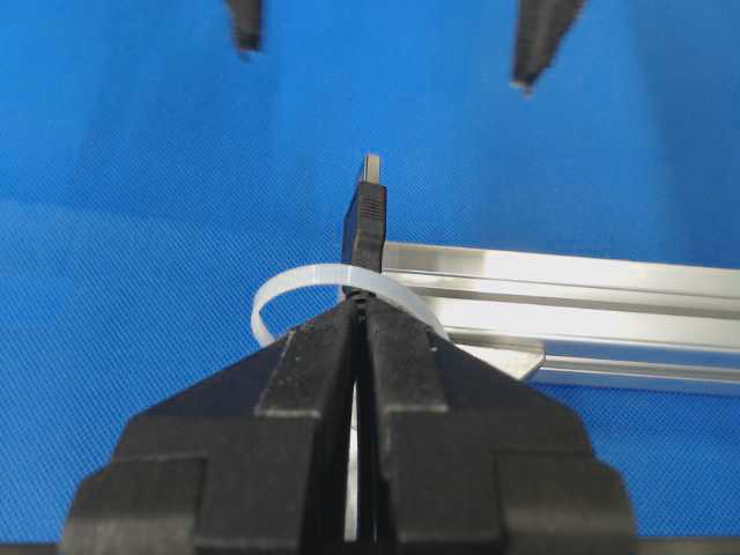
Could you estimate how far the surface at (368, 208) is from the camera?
Roughly 6.4 inches from the viewpoint.
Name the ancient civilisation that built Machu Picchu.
The Inca
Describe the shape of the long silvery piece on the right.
It is a long, straight bar with grooves running along its length.
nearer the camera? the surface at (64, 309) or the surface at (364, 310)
the surface at (364, 310)
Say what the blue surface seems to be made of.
Woven fabric
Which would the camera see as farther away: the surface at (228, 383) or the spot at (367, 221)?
The spot at (367, 221), it's more distant.
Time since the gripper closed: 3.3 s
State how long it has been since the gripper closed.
It has been 3.3 seconds since the gripper closed.
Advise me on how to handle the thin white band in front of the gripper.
Hold it gently with light pressure, since it looks thin and could bend or slip.
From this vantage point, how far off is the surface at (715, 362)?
Estimated at 8.3 inches.
